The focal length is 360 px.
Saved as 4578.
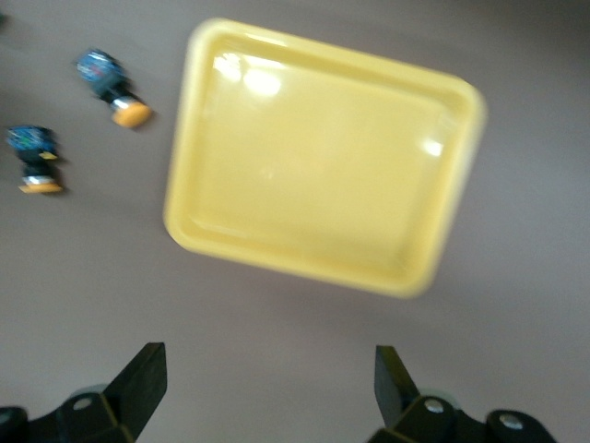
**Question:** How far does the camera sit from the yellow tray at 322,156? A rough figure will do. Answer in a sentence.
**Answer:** From where the picture was taken, the yellow tray at 322,156 is about 43 cm away.

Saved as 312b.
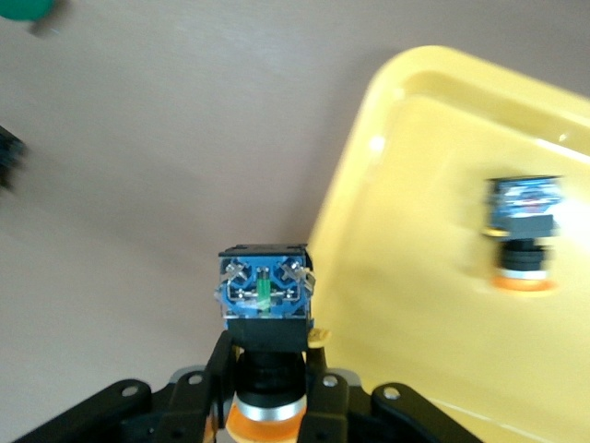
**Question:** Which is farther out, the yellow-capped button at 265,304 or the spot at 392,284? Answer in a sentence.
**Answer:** Comparing how far the yellow-capped button at 265,304 and the spot at 392,284 are from the camera, the farther is the spot at 392,284.

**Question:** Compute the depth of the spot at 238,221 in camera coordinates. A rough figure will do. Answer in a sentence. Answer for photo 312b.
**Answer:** Judging by eye, the spot at 238,221 is 27 cm from the camera.

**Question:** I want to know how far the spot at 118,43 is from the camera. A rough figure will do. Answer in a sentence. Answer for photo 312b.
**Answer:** Relative to the camera, the spot at 118,43 sits at a depth of 25 cm.

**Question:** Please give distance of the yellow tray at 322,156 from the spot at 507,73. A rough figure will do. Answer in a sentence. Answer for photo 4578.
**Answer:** The spot at 507,73 lies at a distance from the yellow tray at 322,156 of about 24 cm.

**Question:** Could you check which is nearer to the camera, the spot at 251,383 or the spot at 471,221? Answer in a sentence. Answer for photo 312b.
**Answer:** Comparing the spot at 251,383 with the spot at 471,221, the nearer to the camera is the spot at 251,383.

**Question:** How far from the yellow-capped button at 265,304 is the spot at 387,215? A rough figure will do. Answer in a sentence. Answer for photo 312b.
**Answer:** Going straight from the spot at 387,215 to the yellow-capped button at 265,304 covers 15 cm.

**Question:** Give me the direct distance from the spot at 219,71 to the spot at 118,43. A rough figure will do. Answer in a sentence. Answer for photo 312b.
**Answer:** The spot at 118,43 lies at a distance from the spot at 219,71 of about 7 cm.

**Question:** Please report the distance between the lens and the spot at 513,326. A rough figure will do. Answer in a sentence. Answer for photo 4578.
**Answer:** Seen from the camera, the spot at 513,326 lies at a depth of 48 cm.

